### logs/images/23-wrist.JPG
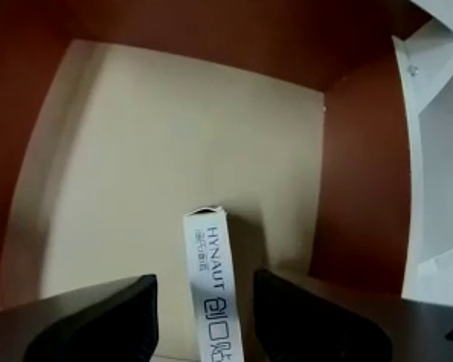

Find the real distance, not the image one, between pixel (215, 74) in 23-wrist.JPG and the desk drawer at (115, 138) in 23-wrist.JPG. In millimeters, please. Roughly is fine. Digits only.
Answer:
114
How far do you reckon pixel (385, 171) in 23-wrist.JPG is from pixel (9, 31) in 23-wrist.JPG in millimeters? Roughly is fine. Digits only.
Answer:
279
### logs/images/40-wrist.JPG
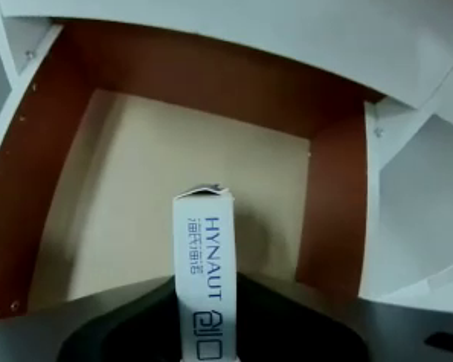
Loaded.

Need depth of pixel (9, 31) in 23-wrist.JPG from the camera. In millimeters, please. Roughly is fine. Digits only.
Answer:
104
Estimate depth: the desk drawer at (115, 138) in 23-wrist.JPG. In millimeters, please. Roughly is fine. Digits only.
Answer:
185
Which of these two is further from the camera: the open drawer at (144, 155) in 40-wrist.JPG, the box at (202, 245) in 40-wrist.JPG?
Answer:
open drawer
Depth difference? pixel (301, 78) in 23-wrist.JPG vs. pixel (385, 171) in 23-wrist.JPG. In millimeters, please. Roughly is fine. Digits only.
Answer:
77
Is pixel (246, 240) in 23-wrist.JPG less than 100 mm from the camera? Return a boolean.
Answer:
false
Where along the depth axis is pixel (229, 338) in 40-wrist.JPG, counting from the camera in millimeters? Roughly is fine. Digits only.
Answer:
91
